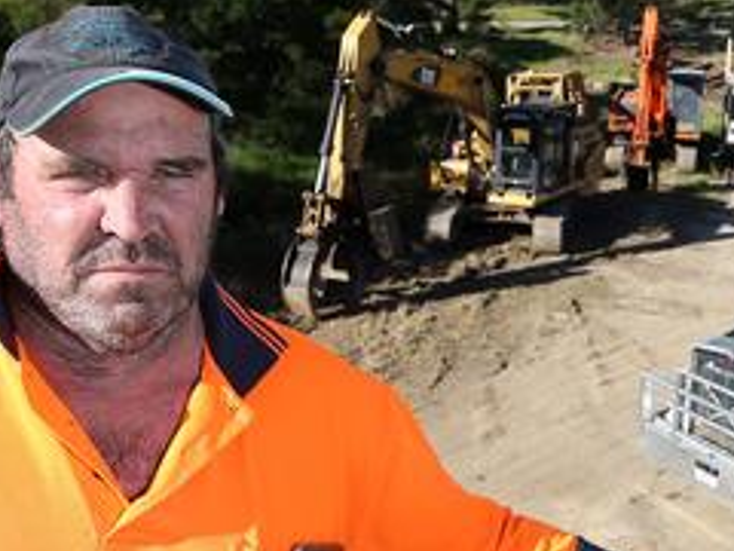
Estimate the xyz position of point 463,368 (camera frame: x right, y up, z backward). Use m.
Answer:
(1.09, -1.04, -12.00)

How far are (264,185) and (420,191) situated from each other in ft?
9.24

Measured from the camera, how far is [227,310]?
2018 mm

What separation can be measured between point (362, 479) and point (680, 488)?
25.1 feet

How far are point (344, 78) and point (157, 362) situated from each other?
11.2 metres

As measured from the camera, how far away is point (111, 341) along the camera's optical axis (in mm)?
1822

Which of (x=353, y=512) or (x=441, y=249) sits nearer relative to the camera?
(x=353, y=512)

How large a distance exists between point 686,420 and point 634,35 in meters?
29.8

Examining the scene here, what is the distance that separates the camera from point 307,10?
23085mm

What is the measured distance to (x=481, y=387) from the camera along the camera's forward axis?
453 inches

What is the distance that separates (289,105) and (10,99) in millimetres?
20493

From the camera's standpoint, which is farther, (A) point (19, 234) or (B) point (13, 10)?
(B) point (13, 10)

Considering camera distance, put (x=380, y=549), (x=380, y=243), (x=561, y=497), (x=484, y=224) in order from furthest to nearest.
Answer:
(x=484, y=224), (x=380, y=243), (x=561, y=497), (x=380, y=549)

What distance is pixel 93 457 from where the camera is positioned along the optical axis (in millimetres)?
1745

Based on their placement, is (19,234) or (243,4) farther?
(243,4)

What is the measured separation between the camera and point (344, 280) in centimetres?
1367

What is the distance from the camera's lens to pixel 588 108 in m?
17.6

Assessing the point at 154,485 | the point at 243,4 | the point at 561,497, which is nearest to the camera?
the point at 154,485

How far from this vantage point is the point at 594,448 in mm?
9897

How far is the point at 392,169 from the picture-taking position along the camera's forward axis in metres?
21.0

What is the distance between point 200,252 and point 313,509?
486mm

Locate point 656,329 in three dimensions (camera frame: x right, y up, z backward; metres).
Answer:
(3.58, -0.66, -13.07)

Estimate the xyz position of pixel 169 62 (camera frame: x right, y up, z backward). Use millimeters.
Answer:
(-315, 344, -1818)
